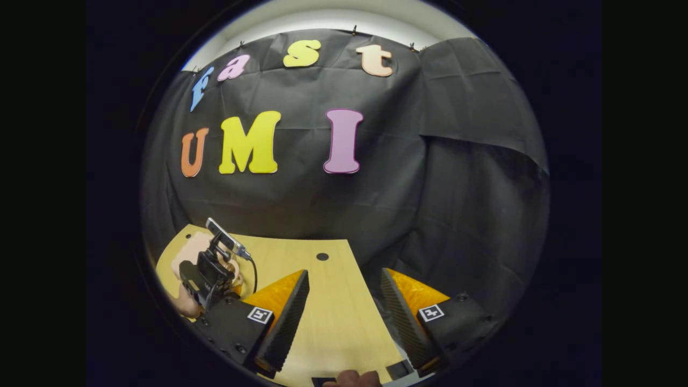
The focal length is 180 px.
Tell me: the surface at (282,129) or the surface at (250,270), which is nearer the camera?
The surface at (250,270)
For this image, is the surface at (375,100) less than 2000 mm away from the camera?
Yes
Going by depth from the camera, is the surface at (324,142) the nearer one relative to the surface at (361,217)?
Yes
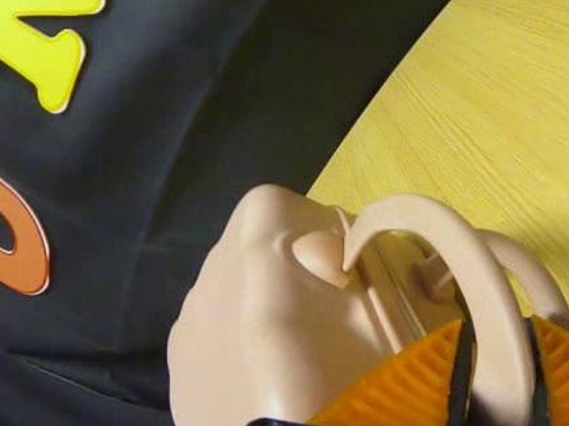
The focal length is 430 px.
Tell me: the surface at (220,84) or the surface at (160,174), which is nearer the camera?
The surface at (220,84)
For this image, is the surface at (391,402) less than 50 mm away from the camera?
No
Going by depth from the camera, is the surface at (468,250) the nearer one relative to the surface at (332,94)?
Yes
